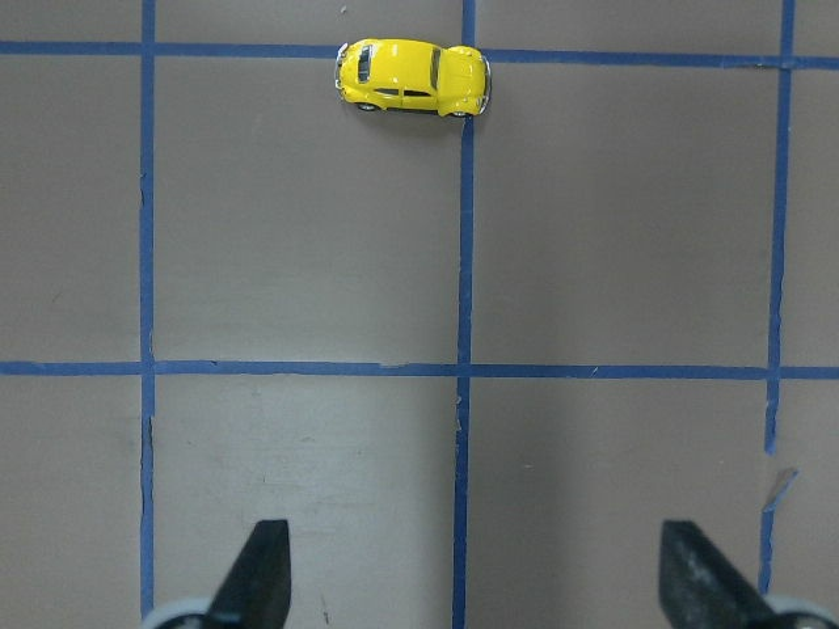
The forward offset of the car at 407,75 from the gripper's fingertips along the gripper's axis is 11.1 inches.
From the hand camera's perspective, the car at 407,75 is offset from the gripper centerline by 7.7 inches up.
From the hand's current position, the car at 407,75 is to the left.
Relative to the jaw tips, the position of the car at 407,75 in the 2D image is higher.
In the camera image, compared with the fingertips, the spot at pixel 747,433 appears higher.
